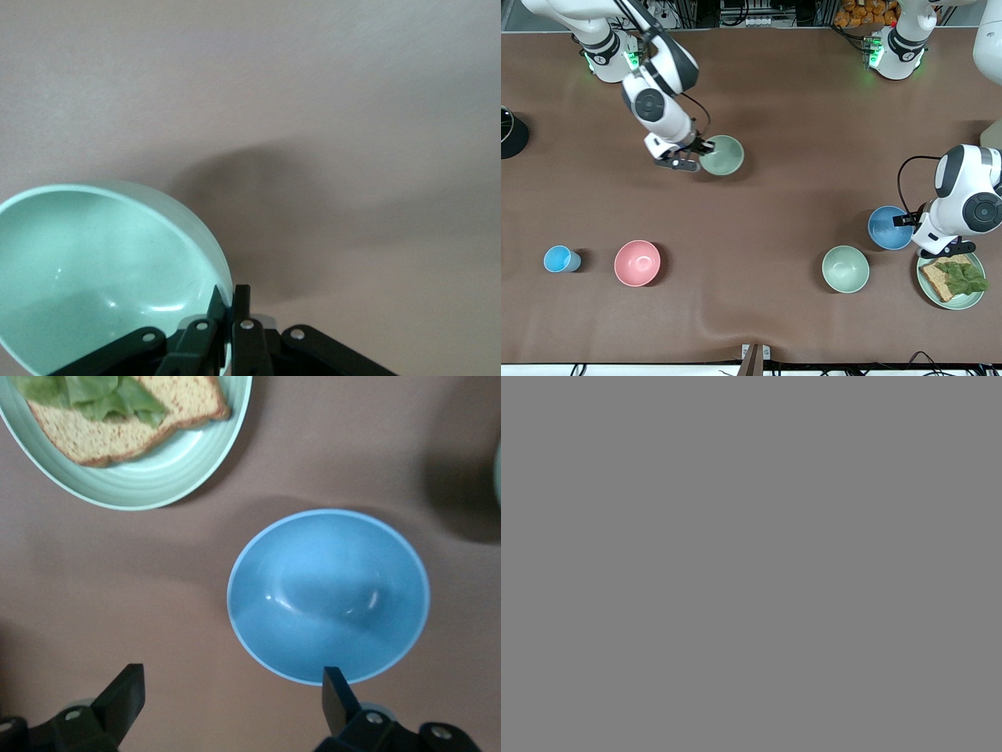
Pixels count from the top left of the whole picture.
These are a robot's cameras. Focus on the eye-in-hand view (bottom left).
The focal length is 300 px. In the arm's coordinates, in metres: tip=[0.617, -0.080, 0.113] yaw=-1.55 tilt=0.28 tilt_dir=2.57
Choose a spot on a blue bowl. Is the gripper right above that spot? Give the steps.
Blue bowl: pixel (329, 591)
Where the gripper would land: (256, 612)
Error right in the picture ≈ 0.058 m
Error up in the picture ≈ 0.008 m
Picture right, in the arm's axes = (cos(yaw), sin(yaw)) = (cos(-1.55), sin(-1.55)) = (0.021, -1.000)
Picture up, in the arm's axes = (-sin(yaw), cos(yaw)) = (1.000, 0.021)
Move = error right × picture right + error up × picture up = 0.058 × (0.021, -1.000) + 0.008 × (1.000, 0.021) = (0.009, -0.058) m
Target = tip + move = (0.617, -0.080) + (0.009, -0.058) = (0.626, -0.138) m
Length of the move = √(0.009² + (-0.058)²) = 0.059 m
Lined up (within 0.02 m)? 0.059 ≥ 0.02, so no
